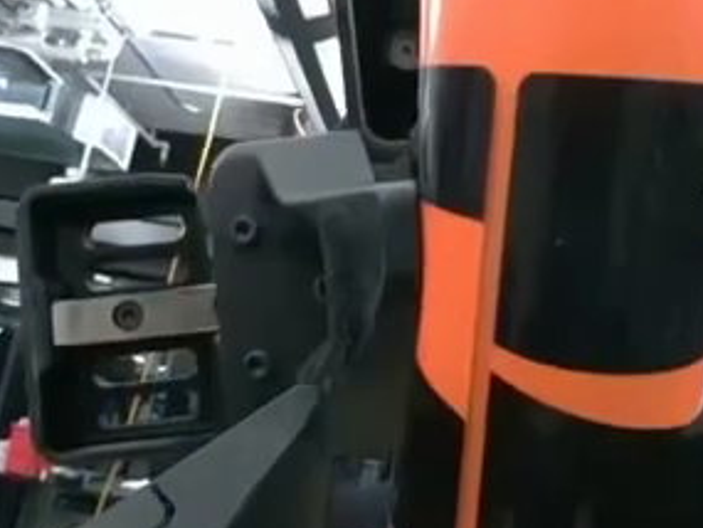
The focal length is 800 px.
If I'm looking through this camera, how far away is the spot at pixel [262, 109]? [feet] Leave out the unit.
15.1

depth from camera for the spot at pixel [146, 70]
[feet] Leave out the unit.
13.7

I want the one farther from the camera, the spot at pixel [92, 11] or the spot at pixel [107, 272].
spot at pixel [92, 11]

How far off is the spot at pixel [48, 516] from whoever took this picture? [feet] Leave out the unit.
16.4

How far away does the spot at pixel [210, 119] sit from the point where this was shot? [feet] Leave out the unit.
15.5

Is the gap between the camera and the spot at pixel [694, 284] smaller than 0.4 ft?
Yes.

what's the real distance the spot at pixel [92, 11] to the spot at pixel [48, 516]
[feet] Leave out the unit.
10.1

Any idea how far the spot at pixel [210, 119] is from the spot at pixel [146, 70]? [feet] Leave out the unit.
2.0

